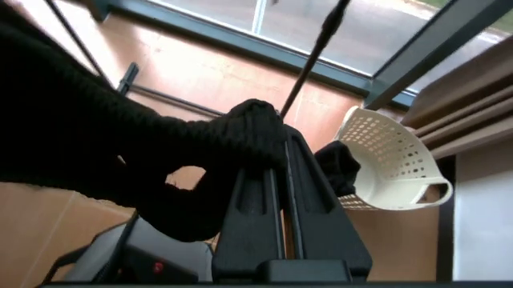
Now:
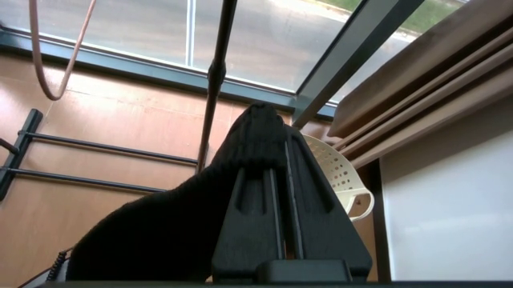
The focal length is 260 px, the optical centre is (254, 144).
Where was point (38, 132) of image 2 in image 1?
[134, 83]
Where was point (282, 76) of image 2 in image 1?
[359, 59]
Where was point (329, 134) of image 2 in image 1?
[402, 123]
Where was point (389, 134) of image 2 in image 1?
[477, 125]
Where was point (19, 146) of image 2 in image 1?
[120, 92]
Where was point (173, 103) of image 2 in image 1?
[250, 72]
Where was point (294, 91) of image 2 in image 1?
[371, 75]
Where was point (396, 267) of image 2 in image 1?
[460, 268]
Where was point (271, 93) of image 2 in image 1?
[346, 73]
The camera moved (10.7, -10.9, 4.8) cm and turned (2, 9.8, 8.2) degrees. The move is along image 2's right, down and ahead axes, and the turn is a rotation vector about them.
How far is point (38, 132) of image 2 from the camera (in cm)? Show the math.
In image 1: (134, 83)
Lens distortion: too large to triangulate
Depth by eye ≈ 114.8 cm
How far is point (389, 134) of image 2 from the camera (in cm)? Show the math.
In image 1: (477, 125)
Lens distortion: small
Corrected for the turn = (477, 125) rotated by (-2, -9.8, -8.2) degrees = (405, 111)
Parallax in y = 111 - 134 = -23 px
Pixels from centre = 111 - 144 = -33 px
Depth = (focal length × move down - pixels from centre × move ahead) / parallax = (260 × (-10.9) - (-33) × 4.8) / (-23) = (-2834 - (-158.4)) / (-23) = -2675.6 / (-23) = 116.3 cm
